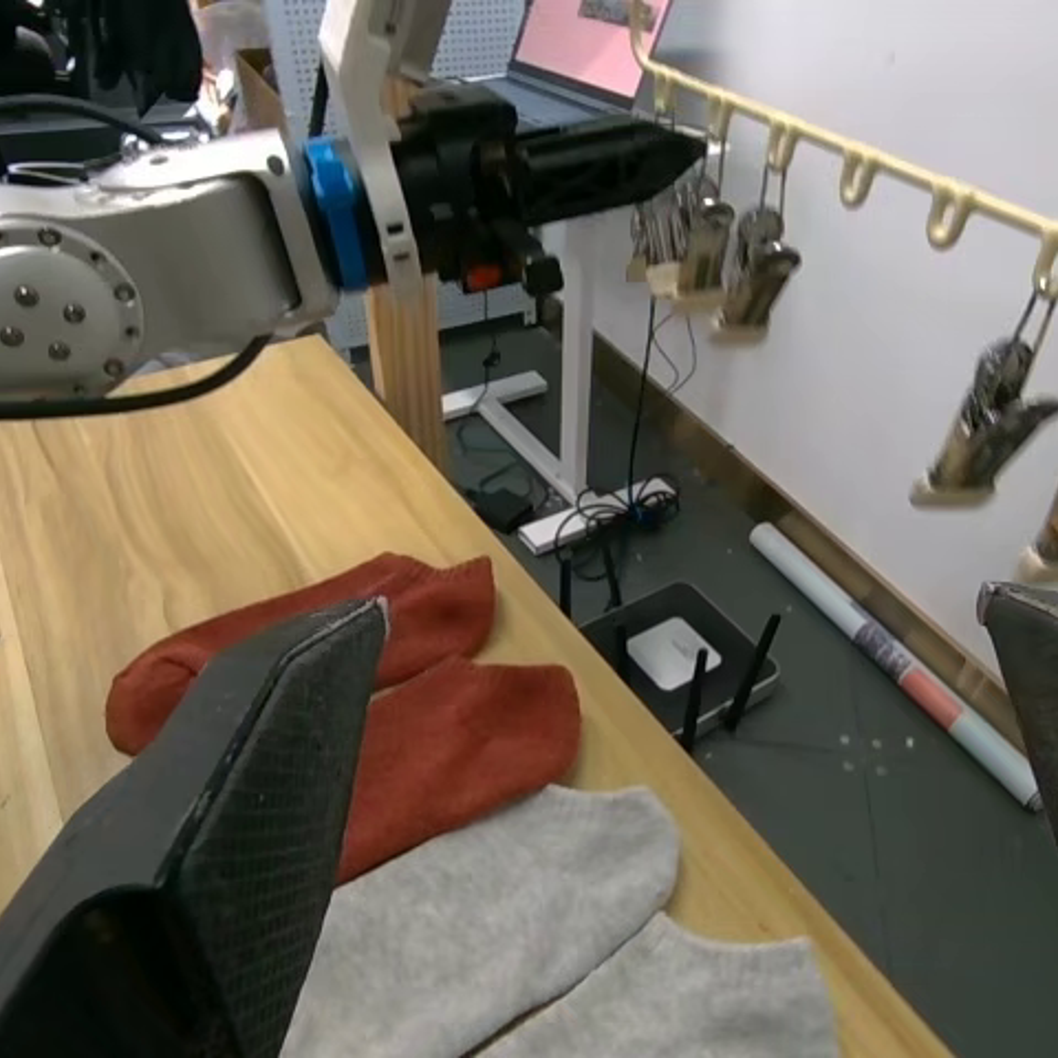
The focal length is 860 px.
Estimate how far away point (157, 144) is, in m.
0.294
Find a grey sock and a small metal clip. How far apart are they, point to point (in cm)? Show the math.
Grey sock: pixel (477, 926), depth: about 32.9 cm
Small metal clip: pixel (997, 419), depth: about 25.7 cm
Offset in the image plane: about 25.1 cm
Depth offset = 32.9 - 25.7 = 7.2 cm
Distance = sqrt(offset in the image plane^2 + depth offset^2) = sqrt(25.1^2 + 7.2^2) = 26.1 cm
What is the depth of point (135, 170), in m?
0.266
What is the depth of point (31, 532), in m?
0.514
